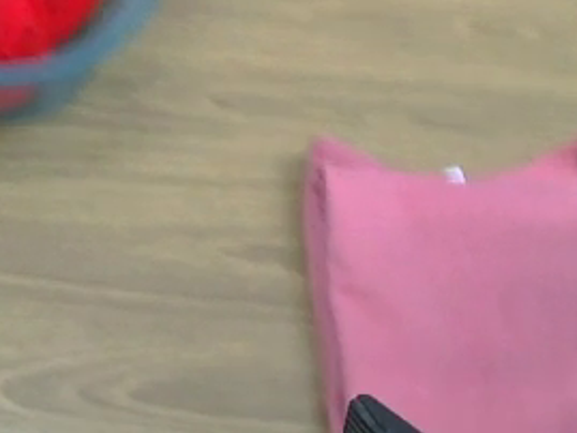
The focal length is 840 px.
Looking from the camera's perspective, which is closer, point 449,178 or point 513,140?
point 449,178

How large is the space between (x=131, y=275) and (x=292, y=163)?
111mm

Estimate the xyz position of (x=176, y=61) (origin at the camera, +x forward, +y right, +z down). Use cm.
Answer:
(47.5, -6.3, -8.6)

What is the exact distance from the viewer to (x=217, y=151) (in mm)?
451

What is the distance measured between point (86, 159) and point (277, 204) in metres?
0.101

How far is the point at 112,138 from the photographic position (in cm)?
43.9

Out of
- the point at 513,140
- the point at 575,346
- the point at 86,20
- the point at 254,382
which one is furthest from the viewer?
the point at 513,140

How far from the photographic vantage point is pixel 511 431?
0.405m

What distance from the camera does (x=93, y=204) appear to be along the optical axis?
41.6cm

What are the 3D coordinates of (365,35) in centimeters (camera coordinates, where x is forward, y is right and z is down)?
(52.0, 4.4, -10.6)

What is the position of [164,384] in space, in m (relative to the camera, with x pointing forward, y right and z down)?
(0.378, -0.057, 0.077)

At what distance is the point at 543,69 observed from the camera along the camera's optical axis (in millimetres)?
540

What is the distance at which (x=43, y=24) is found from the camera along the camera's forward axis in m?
0.432

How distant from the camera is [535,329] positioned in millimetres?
427

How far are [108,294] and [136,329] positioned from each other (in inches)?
0.86

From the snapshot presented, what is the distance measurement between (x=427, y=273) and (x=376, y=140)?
0.290ft

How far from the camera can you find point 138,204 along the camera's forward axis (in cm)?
42.3

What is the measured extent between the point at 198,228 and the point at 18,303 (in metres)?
0.098

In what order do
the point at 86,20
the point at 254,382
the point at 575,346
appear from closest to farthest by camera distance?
the point at 254,382 → the point at 575,346 → the point at 86,20

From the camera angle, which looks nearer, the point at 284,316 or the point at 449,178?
the point at 284,316

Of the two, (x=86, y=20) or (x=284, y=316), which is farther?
(x=86, y=20)

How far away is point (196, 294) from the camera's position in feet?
1.329

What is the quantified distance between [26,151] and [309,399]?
189mm
